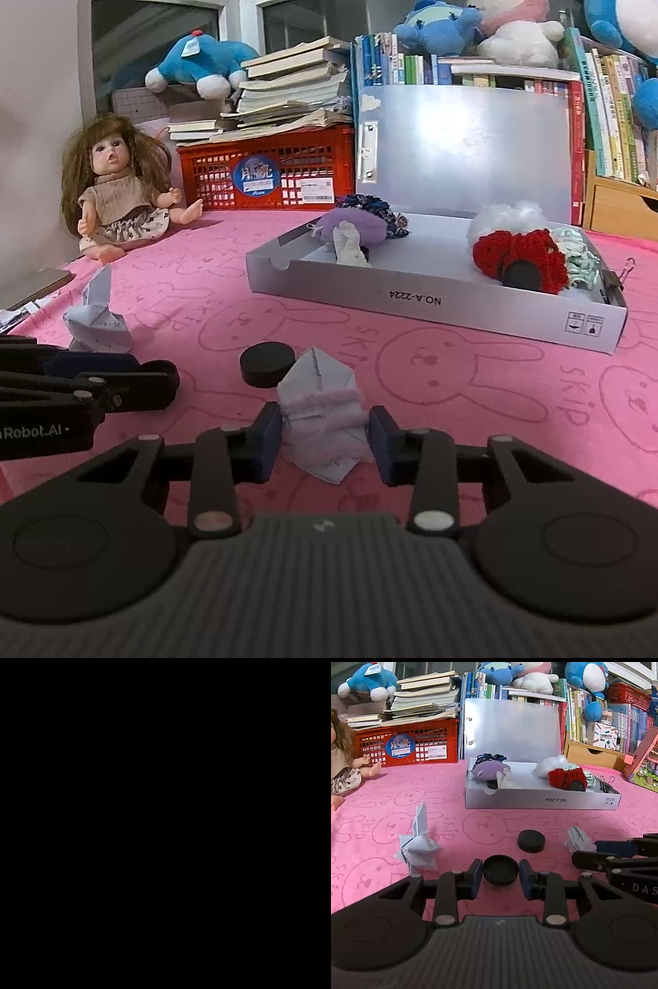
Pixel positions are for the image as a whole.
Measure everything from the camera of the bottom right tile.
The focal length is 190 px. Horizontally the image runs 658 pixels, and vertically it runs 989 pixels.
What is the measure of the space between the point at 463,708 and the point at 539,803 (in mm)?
405

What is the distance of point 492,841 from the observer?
0.23 m

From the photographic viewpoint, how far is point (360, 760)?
1.180 ft

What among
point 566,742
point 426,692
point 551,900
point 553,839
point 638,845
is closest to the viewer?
point 551,900

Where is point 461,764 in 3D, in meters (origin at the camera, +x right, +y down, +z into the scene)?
(-0.098, -0.179, 0.532)

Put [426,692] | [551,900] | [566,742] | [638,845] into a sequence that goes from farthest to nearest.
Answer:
[566,742], [426,692], [638,845], [551,900]

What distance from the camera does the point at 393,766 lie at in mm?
526

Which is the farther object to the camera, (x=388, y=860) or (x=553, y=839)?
(x=553, y=839)

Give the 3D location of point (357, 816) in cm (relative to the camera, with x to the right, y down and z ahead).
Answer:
(-23.5, -1.4, 26.1)

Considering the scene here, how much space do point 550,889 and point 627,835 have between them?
0.26m

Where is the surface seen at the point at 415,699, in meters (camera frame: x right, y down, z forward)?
(-0.245, -0.379, 0.439)

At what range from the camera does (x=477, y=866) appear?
132 millimetres

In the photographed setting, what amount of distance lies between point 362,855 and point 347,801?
205 millimetres

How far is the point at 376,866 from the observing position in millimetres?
178

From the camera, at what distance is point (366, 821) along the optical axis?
0.25 m

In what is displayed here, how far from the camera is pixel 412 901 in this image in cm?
7.2

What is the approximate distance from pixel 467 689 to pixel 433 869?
1.771ft

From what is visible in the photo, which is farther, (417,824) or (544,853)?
(544,853)

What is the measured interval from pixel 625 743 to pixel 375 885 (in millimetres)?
901

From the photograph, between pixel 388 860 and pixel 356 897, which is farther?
pixel 388 860

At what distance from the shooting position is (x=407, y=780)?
15.90 inches

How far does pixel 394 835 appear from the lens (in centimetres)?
22.7

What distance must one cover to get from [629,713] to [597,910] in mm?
863
